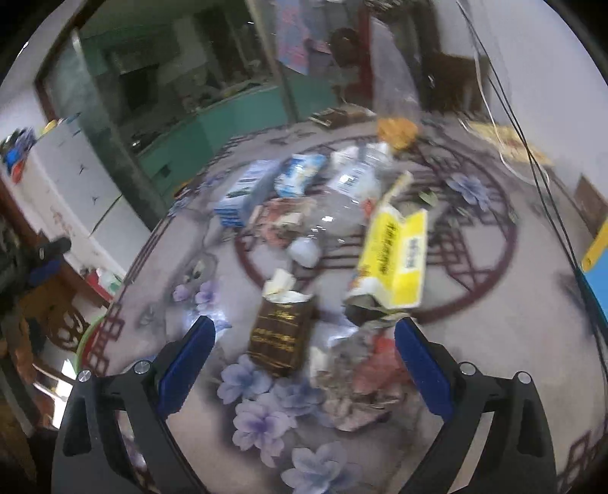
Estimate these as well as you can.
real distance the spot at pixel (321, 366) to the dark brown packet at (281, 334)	49 mm
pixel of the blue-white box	(243, 193)
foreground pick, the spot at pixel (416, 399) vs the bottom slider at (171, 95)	not in frame
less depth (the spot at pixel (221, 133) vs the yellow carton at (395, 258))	the yellow carton at (395, 258)
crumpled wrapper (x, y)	(361, 383)
